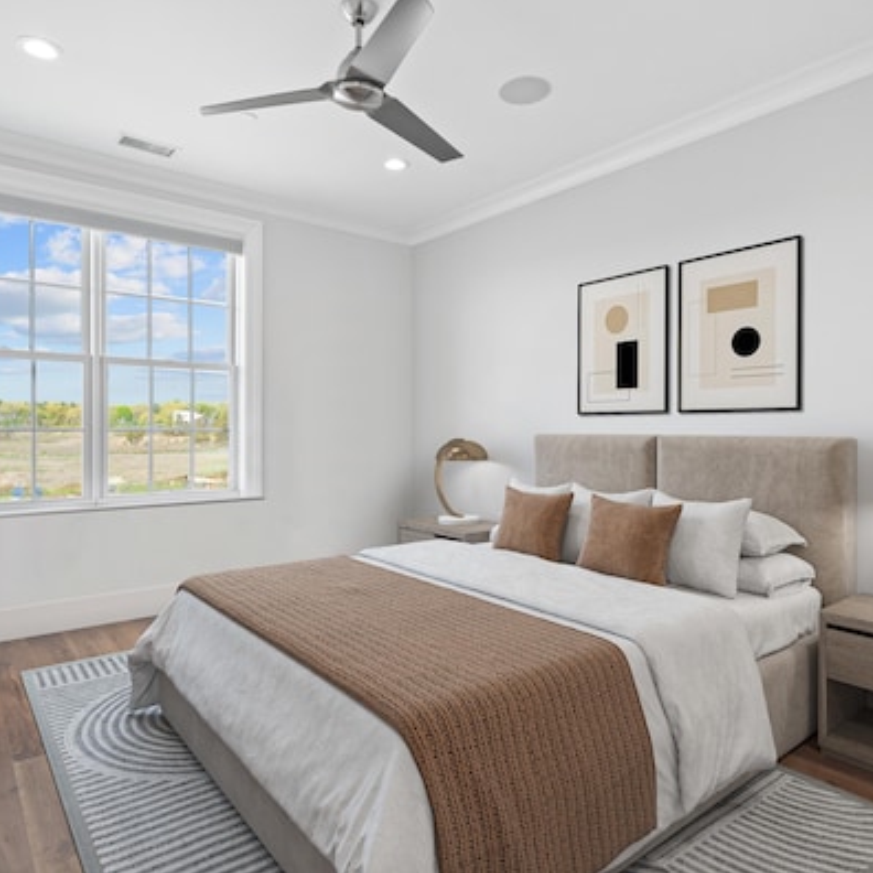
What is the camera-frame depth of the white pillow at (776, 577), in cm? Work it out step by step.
Edges: (737, 580), (815, 570)
Actual size across the line of sight: about 32.6 cm
Size in the image = sqrt((815 - 737)^2 + (580 - 570)^2) = 79 px
Focal length: about 660 px
Distance = focal length * actual size / size in the image = 660 * 32.6 / 79 = 272.4 cm
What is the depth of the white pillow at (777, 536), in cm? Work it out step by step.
Edges: (742, 543), (806, 542)
Actual size across the line of sight: about 27.5 cm
Size in the image = sqrt((806 - 742)^2 + (543 - 542)^2) = 64 px
Distance = focal length * actual size / size in the image = 660 * 27.5 / 64 = 283.6 cm
